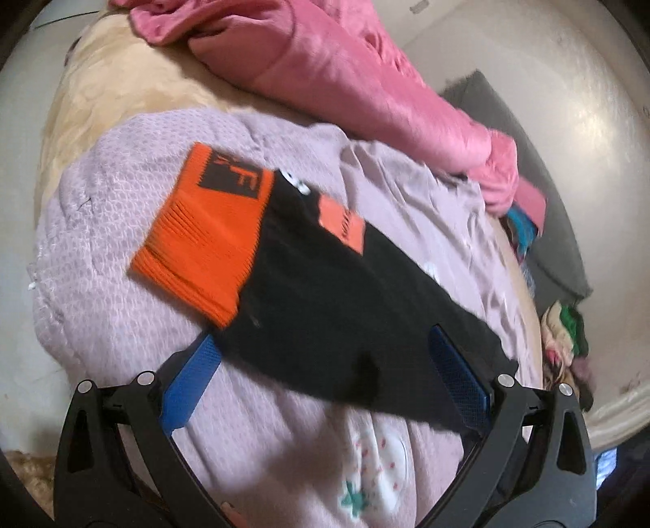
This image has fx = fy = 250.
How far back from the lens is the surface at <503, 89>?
From the viewpoint of this photo, the surface at <503, 89> is 141.4 centimeters away.

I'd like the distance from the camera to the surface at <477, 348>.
In this image, the depth of the surface at <477, 348> is roughly 24.8 centimeters.

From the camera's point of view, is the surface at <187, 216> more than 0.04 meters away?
Yes

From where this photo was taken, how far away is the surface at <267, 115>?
The surface at <267, 115> has a depth from the camera of 19.0 centimeters.

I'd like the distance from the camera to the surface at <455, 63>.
The camera is separated from the surface at <455, 63> by 159.4 centimeters.

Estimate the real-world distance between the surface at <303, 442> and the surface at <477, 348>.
The actual distance between the surface at <303, 442> and the surface at <477, 348> is close to 24.7 centimeters.

